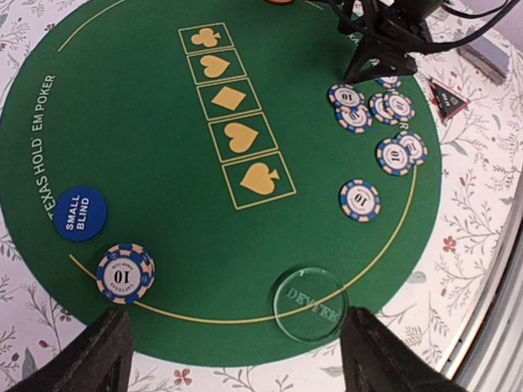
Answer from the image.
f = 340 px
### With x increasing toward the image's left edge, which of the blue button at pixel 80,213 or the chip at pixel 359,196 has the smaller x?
The chip

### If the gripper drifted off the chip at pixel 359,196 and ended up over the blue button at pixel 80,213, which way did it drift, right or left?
Left

